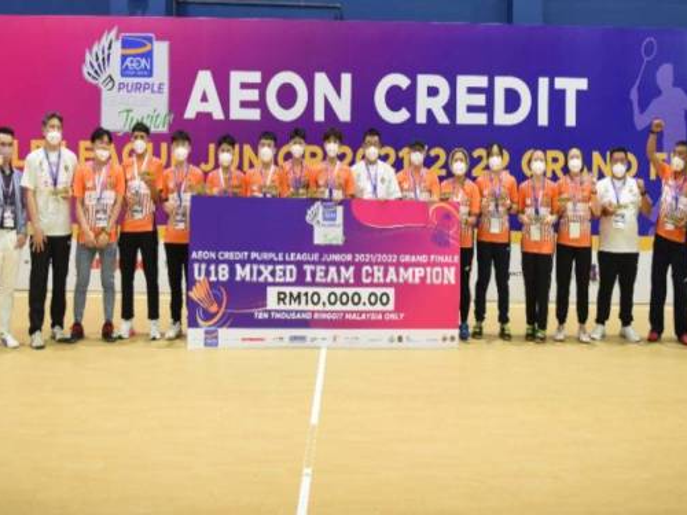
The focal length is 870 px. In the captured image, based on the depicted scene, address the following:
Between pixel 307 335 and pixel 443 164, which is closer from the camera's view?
pixel 307 335

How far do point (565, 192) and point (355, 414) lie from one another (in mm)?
3530

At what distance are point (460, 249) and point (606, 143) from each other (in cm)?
335

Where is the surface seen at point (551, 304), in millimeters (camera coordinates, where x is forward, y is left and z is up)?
(10183, -2459, -552)

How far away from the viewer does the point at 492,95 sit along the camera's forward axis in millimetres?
10006

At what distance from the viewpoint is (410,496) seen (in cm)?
364

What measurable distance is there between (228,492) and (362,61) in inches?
282

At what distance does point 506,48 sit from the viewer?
9.98 m

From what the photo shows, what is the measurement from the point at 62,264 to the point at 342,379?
8.96ft

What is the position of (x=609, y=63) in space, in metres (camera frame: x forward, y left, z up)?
(9.98, -3.08, 2.25)

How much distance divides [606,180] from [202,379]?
4.12m

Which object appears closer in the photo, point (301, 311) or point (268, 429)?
point (268, 429)

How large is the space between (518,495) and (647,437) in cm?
126

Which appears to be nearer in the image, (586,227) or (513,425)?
(513,425)

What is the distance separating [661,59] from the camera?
32.7 feet

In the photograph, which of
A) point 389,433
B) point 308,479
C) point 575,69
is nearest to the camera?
point 308,479

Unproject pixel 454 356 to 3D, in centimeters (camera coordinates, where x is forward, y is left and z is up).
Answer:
(687, -88, -79)

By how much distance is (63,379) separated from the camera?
232 inches

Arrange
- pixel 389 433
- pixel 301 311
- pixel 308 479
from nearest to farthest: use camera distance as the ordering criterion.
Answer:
pixel 308 479 → pixel 389 433 → pixel 301 311

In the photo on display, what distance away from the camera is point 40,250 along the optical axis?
23.3ft

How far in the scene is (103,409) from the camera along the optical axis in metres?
5.09

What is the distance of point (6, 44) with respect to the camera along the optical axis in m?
10.1

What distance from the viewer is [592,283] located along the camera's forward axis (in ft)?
33.5
